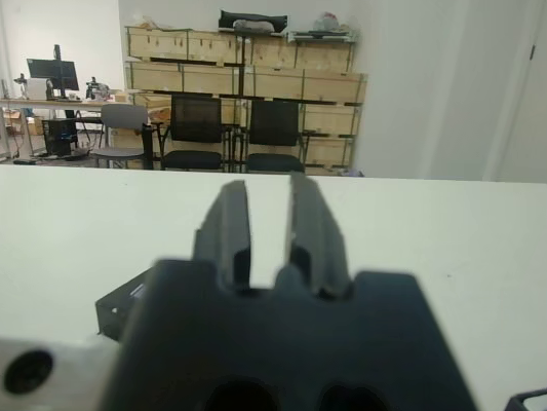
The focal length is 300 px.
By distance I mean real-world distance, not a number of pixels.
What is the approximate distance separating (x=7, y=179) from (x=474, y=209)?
0.81 metres

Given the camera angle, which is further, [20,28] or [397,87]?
[20,28]

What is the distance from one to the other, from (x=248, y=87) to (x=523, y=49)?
220.6 centimetres

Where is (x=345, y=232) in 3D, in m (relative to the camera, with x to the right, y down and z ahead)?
(0.092, 0.035, 0.391)

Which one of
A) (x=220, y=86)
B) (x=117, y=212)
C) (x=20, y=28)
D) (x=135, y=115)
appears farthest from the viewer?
(x=20, y=28)

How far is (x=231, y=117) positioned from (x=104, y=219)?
2.59 m

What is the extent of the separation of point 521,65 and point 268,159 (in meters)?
2.12

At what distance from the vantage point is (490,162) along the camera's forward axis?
2.62m

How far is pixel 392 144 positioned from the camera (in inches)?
106.82

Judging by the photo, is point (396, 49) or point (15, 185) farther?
point (396, 49)

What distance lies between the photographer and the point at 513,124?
2501 mm

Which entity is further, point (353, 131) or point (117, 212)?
point (353, 131)

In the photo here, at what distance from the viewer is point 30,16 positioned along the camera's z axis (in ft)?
11.61

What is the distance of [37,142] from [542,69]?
5247mm

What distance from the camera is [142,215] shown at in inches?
15.72

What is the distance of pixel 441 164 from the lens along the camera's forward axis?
2605 mm

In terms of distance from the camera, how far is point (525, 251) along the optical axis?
37.5 cm

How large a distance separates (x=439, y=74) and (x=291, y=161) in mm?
1367

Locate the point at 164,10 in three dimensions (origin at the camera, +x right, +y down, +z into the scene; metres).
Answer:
(-0.998, -1.784, 2.769)

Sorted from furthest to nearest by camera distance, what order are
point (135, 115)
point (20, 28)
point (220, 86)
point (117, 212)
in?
point (20, 28), point (220, 86), point (135, 115), point (117, 212)

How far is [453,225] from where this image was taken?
1.440 feet

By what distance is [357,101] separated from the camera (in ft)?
9.19

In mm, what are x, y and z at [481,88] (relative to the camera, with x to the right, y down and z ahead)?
(1645, -921, 2438)
